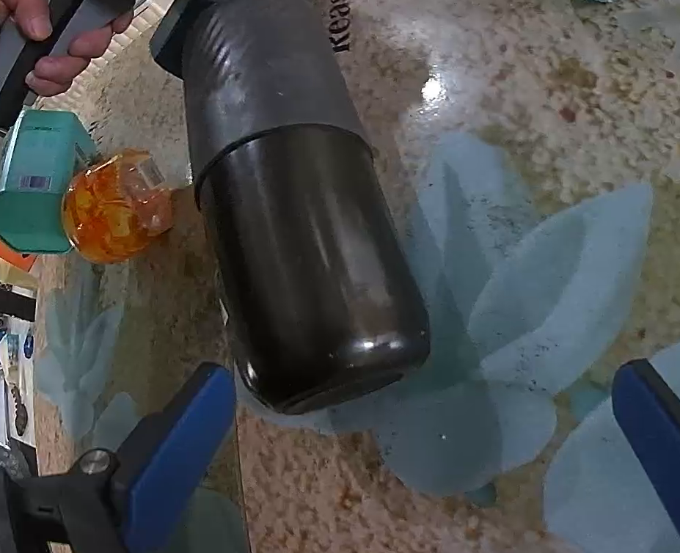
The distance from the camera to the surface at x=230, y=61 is 16.5 centimeters.
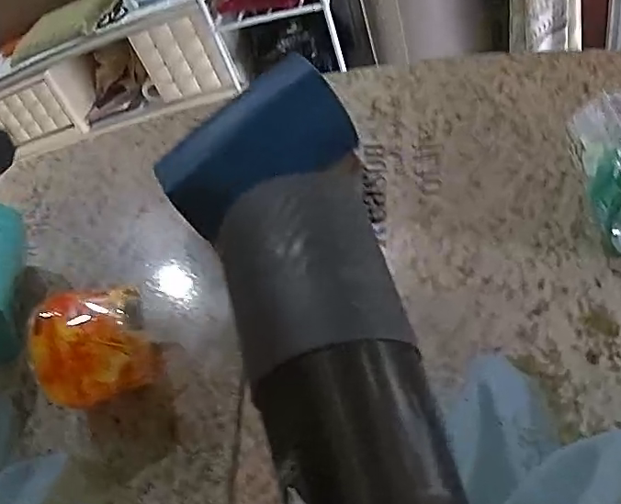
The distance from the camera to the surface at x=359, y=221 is 25.8 centimeters.
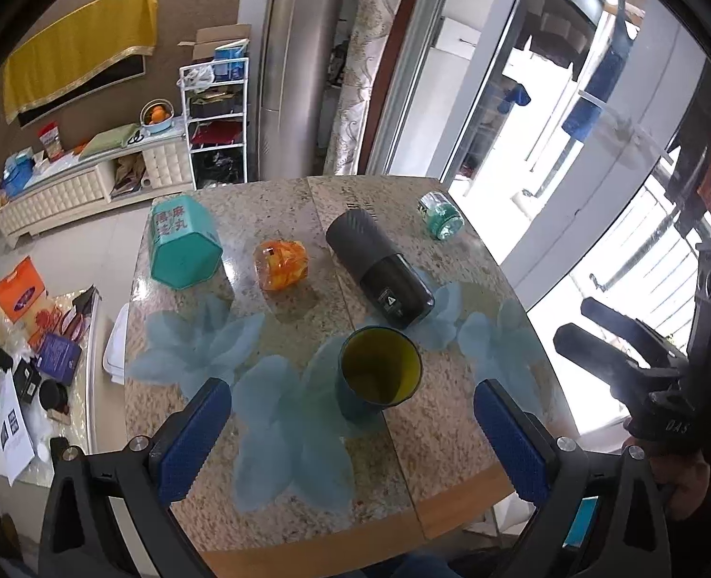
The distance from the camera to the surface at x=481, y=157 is 151.4 centimeters.
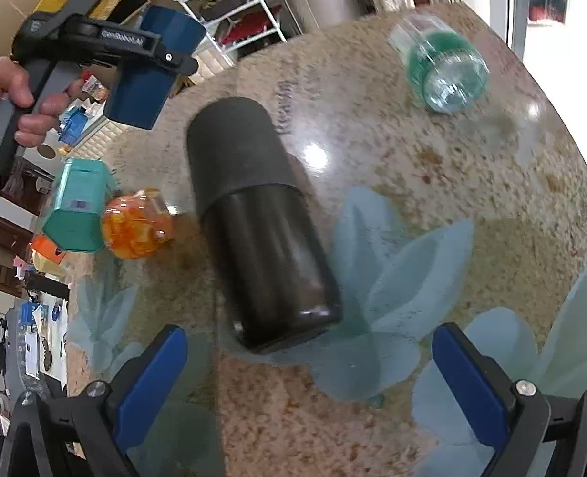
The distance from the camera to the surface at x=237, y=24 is 124.3 centimeters.
